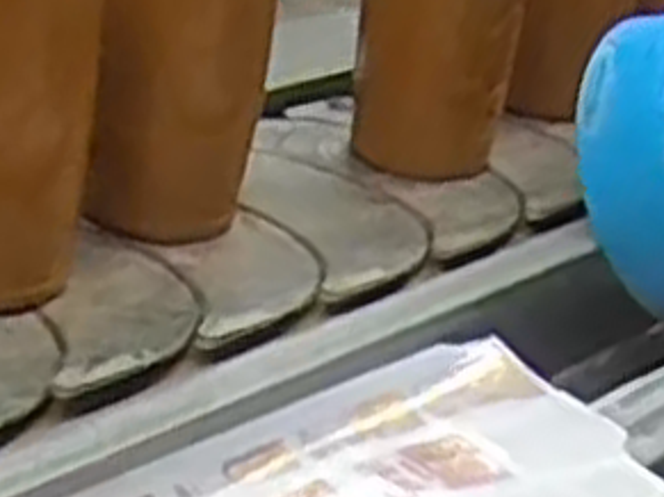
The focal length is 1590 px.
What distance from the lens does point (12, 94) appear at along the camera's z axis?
0.64m

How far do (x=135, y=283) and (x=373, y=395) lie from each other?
123 millimetres

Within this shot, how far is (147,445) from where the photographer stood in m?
0.55

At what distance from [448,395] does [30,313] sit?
0.18 m

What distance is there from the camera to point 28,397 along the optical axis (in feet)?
1.92

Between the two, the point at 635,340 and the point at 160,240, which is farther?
the point at 635,340

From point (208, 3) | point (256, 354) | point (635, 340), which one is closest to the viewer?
point (256, 354)

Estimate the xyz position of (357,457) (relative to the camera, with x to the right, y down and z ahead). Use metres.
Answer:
(0.009, 0.080, 0.619)

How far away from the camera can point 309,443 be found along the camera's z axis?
62.8 centimetres

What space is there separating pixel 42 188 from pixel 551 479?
0.785 ft

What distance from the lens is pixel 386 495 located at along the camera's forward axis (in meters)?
0.59

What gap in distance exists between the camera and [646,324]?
0.81m

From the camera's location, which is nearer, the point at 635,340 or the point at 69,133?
the point at 69,133

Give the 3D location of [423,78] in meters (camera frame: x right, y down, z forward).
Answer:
(0.049, -0.092, 0.862)

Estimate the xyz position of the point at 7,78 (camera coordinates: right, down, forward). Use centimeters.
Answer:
(-13.1, -6.9, 63.2)

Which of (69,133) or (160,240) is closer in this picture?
(69,133)

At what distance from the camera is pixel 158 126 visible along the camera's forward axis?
28.34 inches

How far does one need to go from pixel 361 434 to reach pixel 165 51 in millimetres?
196

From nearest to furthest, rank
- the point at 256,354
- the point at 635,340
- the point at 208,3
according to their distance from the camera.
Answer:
the point at 256,354 → the point at 208,3 → the point at 635,340

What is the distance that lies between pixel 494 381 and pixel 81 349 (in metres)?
0.17

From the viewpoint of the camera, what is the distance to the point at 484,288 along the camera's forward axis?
27.97 inches

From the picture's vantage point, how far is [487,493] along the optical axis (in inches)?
23.69

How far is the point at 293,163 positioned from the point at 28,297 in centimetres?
21.8
